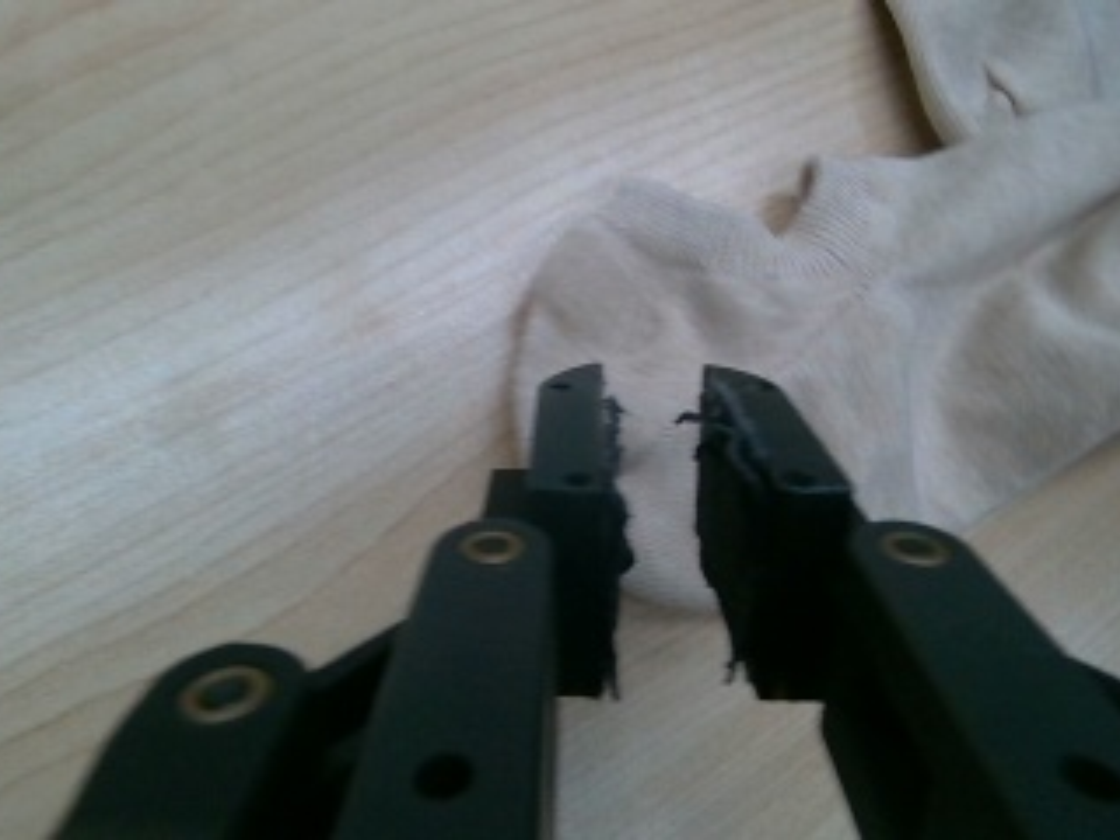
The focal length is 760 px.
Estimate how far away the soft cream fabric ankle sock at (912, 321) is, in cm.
15.8
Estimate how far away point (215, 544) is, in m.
0.117
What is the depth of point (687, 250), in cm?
13.7
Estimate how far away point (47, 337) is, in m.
0.117
